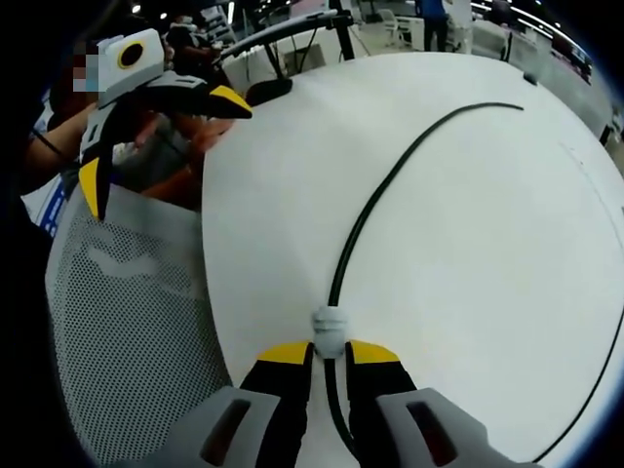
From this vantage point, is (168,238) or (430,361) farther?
(168,238)

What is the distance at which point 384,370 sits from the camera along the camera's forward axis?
0.069 meters

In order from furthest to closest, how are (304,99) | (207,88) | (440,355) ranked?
(304,99), (207,88), (440,355)

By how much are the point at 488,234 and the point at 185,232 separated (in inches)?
12.09

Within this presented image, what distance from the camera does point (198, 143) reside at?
0.285 metres

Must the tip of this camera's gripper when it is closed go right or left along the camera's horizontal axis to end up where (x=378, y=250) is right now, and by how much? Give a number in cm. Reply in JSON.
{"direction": "right", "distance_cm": 3.7}

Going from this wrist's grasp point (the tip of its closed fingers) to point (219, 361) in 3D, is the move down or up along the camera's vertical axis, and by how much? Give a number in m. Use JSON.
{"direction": "down", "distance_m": 0.054}

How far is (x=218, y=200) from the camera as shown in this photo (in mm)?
211

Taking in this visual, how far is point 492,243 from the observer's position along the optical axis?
0.120 m

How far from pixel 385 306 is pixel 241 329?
4.23 inches

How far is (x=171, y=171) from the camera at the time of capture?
398mm

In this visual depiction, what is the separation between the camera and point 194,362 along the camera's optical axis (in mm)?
143

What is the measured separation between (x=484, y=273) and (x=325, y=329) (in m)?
0.119

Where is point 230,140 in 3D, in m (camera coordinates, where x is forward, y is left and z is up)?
(0.272, 0.142, 0.158)

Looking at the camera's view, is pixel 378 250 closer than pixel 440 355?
No

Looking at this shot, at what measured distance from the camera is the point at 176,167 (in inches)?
16.32

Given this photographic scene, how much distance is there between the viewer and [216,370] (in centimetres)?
15.0

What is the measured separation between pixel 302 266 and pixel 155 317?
155 mm

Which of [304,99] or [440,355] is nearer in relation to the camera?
[440,355]

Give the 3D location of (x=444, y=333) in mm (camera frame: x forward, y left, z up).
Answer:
(106, -79, -59)

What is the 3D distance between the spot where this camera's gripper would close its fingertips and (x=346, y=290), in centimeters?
3.4

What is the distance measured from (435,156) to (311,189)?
127 mm

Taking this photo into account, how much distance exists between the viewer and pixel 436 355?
3.99 inches

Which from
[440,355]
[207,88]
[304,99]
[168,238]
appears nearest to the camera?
[440,355]

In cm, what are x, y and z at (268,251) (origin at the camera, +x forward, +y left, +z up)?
(16.5, 4.3, -0.8)

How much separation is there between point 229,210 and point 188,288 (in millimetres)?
94

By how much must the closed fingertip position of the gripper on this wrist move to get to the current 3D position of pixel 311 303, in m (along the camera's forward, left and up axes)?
(0.012, 0.011, 0.019)
